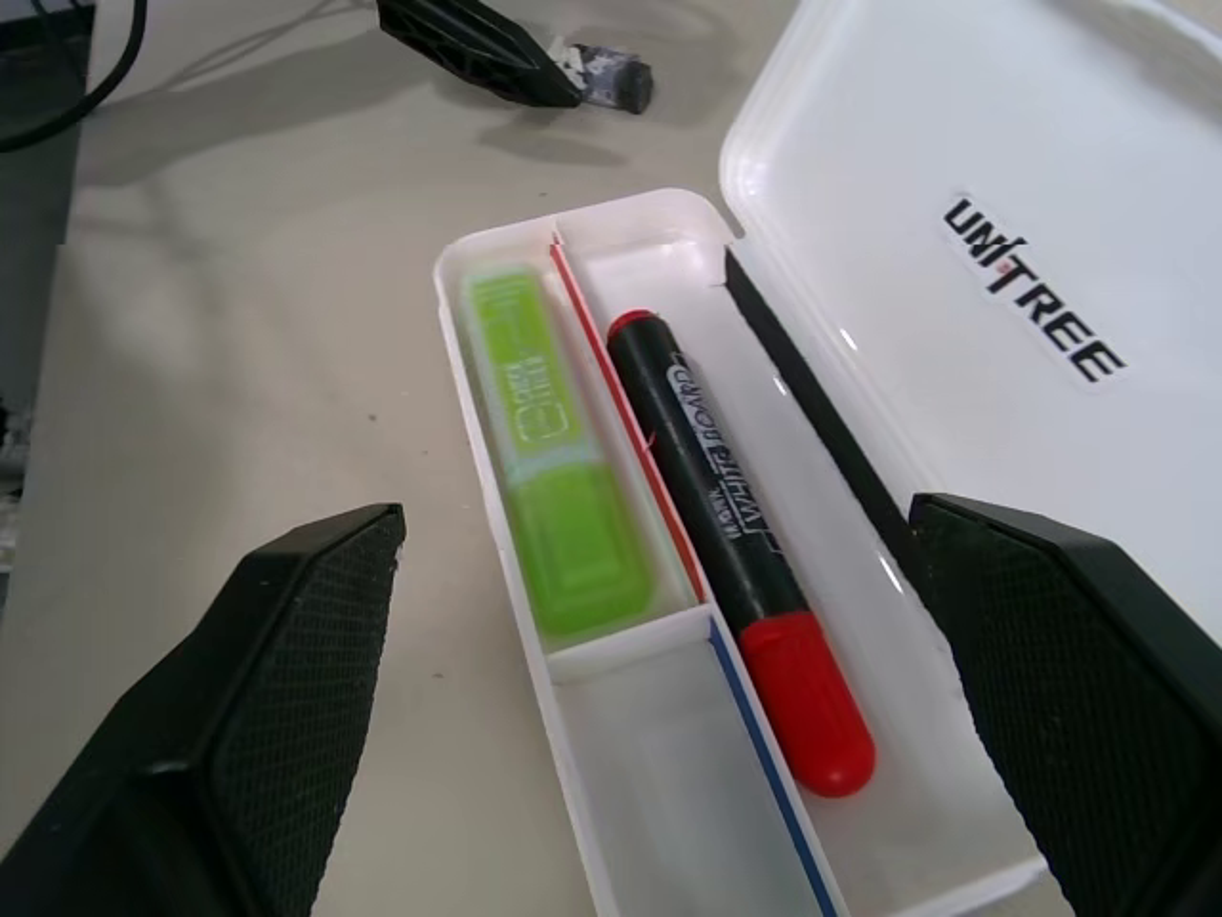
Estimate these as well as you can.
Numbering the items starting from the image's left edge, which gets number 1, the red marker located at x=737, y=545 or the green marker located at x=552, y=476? The green marker.
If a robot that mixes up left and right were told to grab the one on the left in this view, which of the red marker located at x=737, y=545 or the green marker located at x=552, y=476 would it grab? The red marker.
